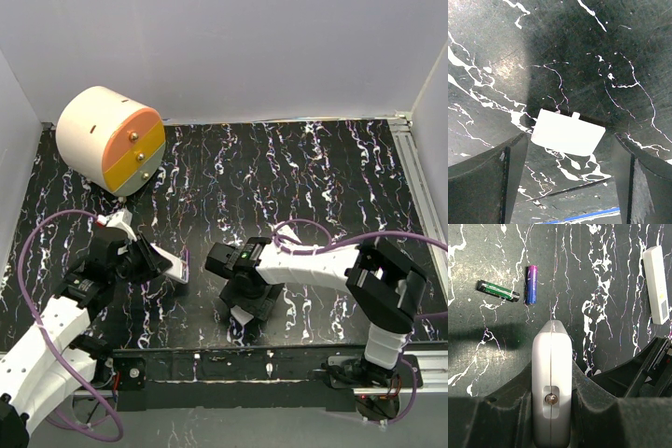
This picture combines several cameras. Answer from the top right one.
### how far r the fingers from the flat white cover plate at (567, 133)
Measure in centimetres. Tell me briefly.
Looks like 0.4 centimetres.

